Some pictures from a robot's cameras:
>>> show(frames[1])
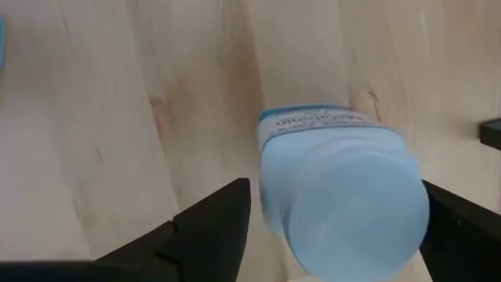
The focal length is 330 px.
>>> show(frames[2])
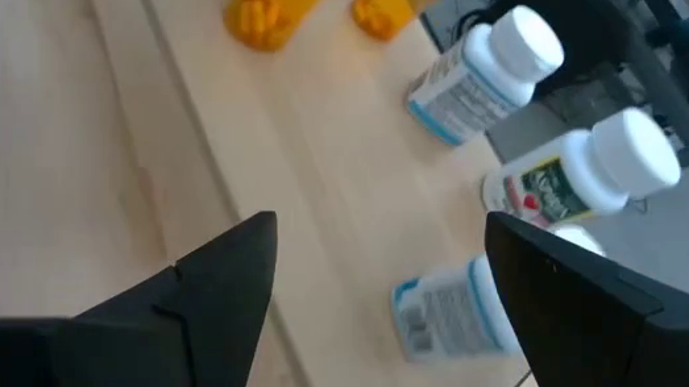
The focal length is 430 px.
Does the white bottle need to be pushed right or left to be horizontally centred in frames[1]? left
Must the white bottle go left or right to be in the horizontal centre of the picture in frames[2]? left
